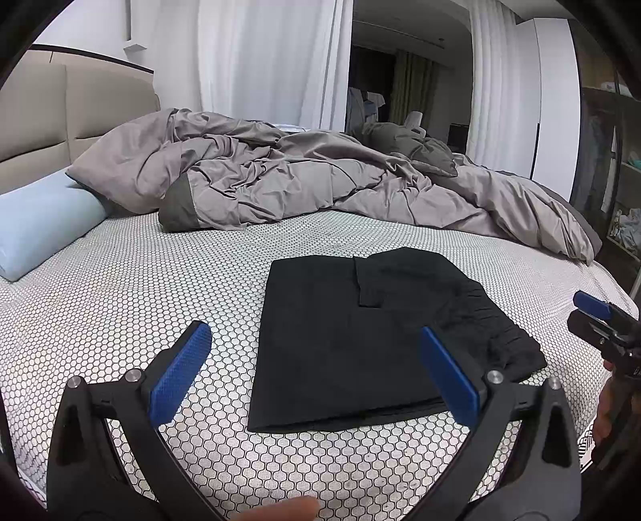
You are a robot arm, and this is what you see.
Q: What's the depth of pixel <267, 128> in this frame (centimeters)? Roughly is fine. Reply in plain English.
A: I'd say 78 cm.
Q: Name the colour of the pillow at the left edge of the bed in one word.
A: Blue
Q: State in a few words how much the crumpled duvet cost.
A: Can't tell from the photo
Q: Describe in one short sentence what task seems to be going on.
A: A black garment seems to be being folded on a bed.
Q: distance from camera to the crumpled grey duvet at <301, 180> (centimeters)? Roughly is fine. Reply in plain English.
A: The crumpled grey duvet at <301, 180> sits about 69 cm away.
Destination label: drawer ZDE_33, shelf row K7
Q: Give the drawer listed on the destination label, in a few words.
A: Drawer ZDE_33
